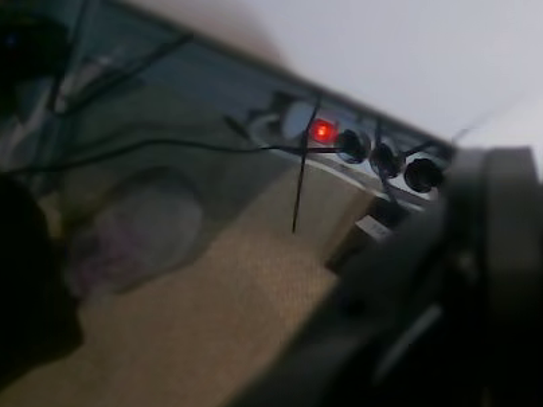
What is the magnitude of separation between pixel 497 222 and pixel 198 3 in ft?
0.283

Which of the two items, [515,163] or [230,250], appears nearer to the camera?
[515,163]

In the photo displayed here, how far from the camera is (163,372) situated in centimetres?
96.4

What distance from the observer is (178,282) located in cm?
93.7

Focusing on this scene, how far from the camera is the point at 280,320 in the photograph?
3.015ft

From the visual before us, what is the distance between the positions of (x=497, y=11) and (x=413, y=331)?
0.288ft

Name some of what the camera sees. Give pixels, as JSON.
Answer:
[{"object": "power strip", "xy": [359, 147]}]

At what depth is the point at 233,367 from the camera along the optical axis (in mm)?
943

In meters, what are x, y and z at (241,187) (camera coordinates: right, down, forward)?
(-0.029, -0.018, 0.899)

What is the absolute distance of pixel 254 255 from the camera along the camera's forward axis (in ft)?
2.989

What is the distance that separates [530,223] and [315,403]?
4.2 cm

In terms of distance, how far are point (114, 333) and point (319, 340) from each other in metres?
0.912

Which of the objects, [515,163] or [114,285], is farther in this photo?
[114,285]

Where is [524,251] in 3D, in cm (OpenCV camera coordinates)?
(3.3, 0.6, 9.2)

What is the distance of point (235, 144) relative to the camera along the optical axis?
0.890 meters

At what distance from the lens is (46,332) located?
823 millimetres

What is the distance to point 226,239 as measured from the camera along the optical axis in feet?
3.002
